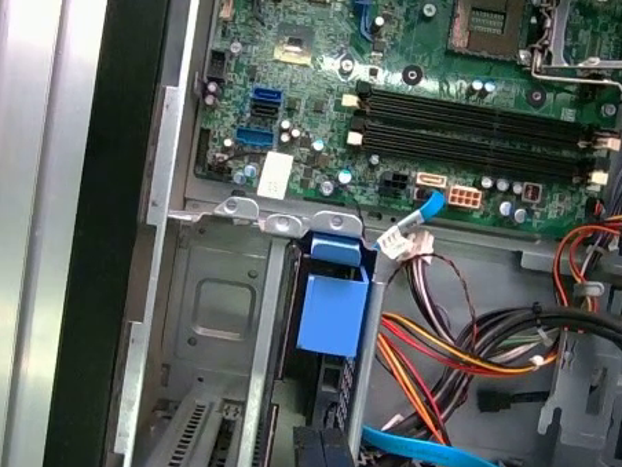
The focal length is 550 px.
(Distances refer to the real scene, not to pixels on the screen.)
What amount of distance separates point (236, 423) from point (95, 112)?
19.8 cm

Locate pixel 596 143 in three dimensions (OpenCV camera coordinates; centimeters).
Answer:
(16.1, -5.0, 31.4)

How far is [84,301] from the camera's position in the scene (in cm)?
16.6

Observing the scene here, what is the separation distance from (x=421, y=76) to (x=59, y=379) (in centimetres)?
25.3

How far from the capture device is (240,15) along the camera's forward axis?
0.317 meters

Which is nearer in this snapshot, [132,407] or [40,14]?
[132,407]

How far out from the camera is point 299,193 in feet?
1.065

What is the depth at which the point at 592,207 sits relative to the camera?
323 millimetres

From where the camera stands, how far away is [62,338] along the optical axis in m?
0.166

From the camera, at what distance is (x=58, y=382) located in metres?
0.166

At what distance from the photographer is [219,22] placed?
1.039ft

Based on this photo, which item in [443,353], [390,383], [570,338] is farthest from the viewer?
[390,383]

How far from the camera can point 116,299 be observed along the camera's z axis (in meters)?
0.166

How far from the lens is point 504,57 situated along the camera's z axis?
0.323m

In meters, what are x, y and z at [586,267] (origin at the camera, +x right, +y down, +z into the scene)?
(0.157, 0.020, 0.316)

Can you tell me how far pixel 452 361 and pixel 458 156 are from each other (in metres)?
0.120

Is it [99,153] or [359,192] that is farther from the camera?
[359,192]

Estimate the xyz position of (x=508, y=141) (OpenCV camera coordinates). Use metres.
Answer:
(0.115, -0.054, 0.323)

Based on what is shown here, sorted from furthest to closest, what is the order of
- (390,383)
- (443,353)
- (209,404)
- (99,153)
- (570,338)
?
(390,383) → (209,404) → (570,338) → (443,353) → (99,153)

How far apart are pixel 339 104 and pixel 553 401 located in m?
0.201

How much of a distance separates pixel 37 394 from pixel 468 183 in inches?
11.78

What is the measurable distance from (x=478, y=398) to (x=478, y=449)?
0.033m

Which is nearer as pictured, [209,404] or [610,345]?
[610,345]
